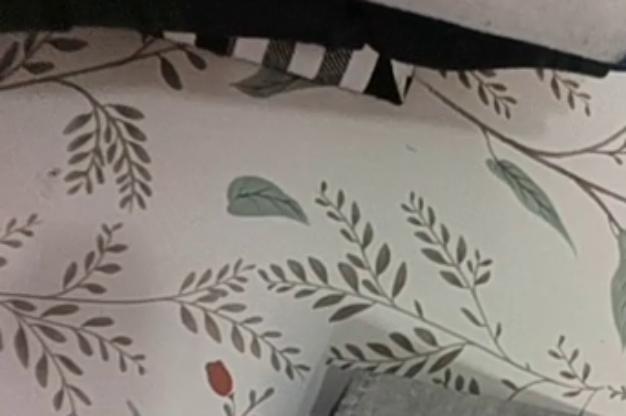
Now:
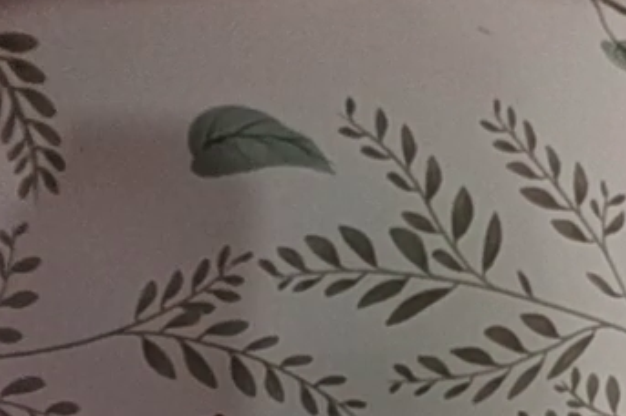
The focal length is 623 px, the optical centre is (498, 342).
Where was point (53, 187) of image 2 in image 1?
[142, 205]
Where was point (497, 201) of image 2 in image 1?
[405, 255]
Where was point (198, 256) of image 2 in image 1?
[223, 261]
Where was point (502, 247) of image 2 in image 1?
[406, 283]
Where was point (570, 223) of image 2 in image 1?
[452, 274]
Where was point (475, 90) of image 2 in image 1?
[400, 184]
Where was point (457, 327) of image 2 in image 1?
[372, 329]
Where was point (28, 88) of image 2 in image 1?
[134, 142]
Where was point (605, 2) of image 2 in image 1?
[492, 134]
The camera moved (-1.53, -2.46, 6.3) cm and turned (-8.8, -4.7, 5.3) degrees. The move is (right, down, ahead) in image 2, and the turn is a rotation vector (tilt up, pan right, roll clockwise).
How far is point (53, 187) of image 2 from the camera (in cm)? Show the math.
Match in image 1: (142, 205)
Lens distortion: too large to triangulate
Estimated depth ≈ 7.7 cm
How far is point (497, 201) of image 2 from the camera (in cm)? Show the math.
Match in image 1: (405, 255)
Lens distortion: small
Corrected for the turn = (405, 255) rotated by (8.8, 4.7, -5.3) degrees = (442, 163)
Shift in x = 442 − 497 = -55 px
Pixels from centre = 442 − 498 = -56 px
Depth = (focal length × move right − pixels from centre × move ahead) / shift = (623 × (-1.53) − (-56) × 6.3) / (-55) = (-953.19 − (-352.8)) / (-55) = -600.39 / (-55) = 10.9 cm
